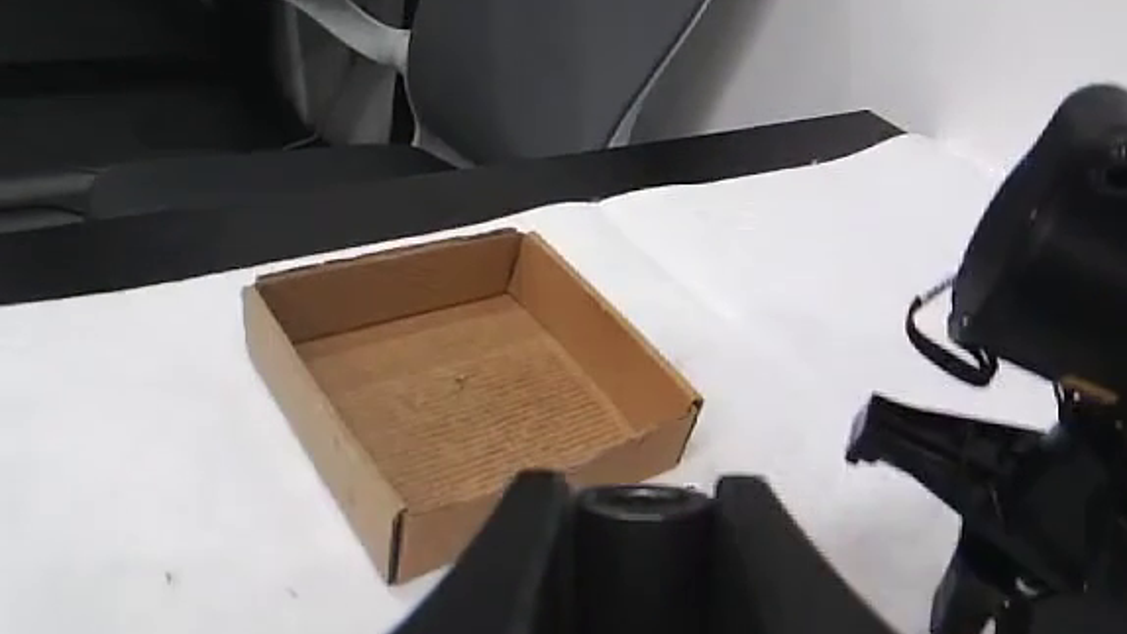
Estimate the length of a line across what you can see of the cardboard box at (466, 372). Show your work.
Actual span: about 15.3 cm
Endpoints: (304, 441), (615, 310)
Span in pixels = sqrt((615 - 304)^2 + (441 - 310)^2) = 337 px
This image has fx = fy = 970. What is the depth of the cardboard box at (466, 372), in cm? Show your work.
Distance from the camera = focal length * actual span / span in pixels = 970 * 15.3 / 337 = 44.0 cm
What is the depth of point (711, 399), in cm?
50.1
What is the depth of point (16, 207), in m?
1.63
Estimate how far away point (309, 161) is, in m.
1.19
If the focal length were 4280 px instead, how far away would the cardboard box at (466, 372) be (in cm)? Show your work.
Distance from the camera = focal length * actual span / span in pixels = 4280 * 15.3 / 337 = 194.3 cm
